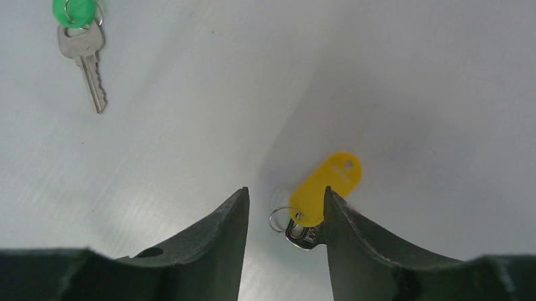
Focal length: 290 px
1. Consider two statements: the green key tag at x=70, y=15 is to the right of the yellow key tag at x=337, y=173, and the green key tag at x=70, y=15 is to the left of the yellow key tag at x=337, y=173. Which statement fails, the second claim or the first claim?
The first claim
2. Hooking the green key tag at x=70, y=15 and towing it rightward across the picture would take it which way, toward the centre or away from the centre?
Toward the centre
